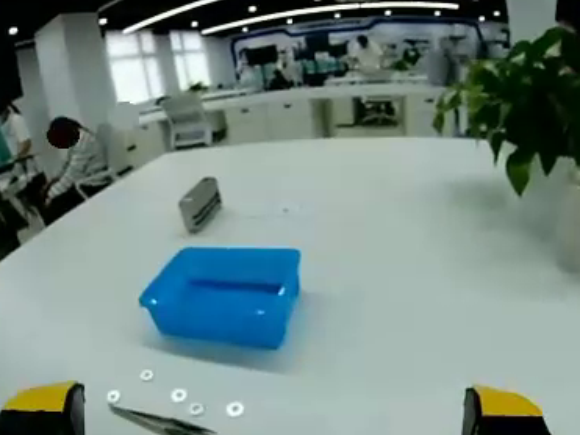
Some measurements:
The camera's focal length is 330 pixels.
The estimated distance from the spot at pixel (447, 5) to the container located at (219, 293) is 6.22 meters.
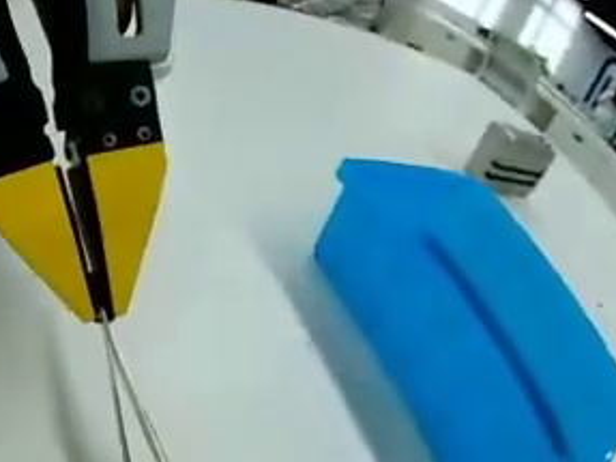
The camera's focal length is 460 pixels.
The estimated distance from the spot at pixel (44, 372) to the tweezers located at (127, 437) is 0.04 meters.
